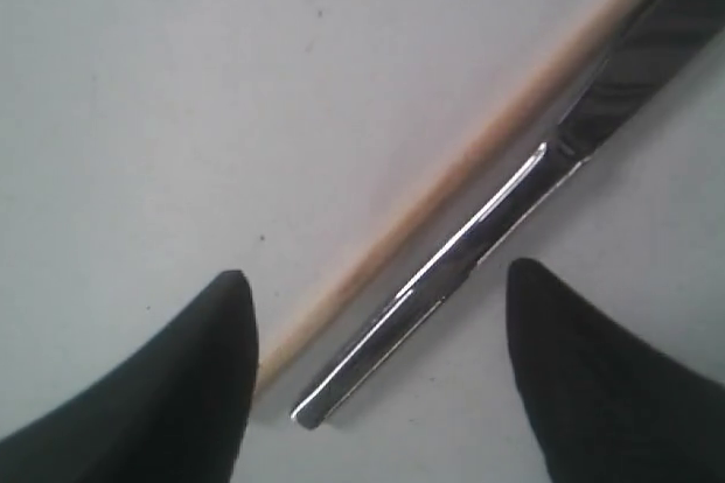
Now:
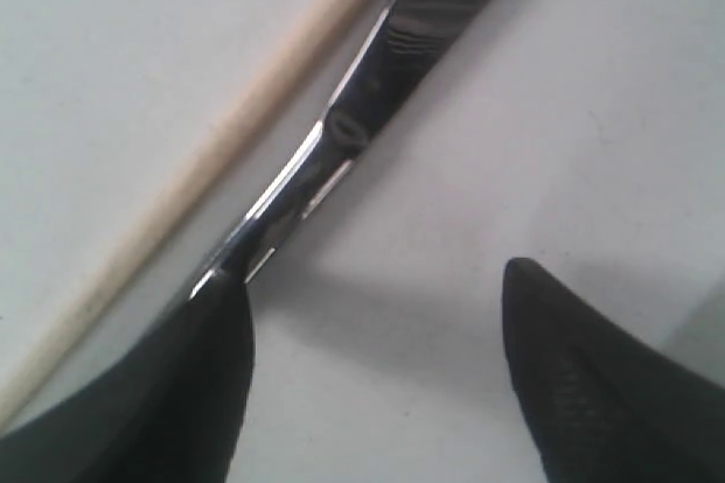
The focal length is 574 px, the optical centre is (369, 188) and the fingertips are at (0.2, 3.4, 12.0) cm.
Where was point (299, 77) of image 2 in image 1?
[524, 120]
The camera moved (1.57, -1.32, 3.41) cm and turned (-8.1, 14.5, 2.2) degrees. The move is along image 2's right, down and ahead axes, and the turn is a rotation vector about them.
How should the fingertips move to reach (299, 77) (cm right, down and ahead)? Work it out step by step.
Same point in image 1: (524, 120)
Lens distortion: small
With the camera's turn undone = (524, 120) rotated by (8.1, -14.5, -2.2) degrees = (373, 36)
Disparity in x = 373 - 299 = 74 px
Pixels from centre = 373 - 369 = 4 px
Depth = (focal length * move right - pixels from centre * move ahead) / disparity = (574 * 1.57 - 4 * 3.41) / 74 = (901.18 - 13.64) / 74 = 887.54 / 74 = 12.0 cm
Right of the camera = (x - centre x) * depth / focal length = (299 - 369) * 12.0 / 574 = -1.5 cm
Down from the camera = (y - centre y) * depth / focal length = (77 - 188) * 12.0 / 574 = -2.3 cm
Offset = (right, down, depth) - fingertips = (-1.5, -2.3, 12.0) - (0.2, 3.4, 12.0) = (-1.7, -5.7, 0.0) cm
Between the fingers? no
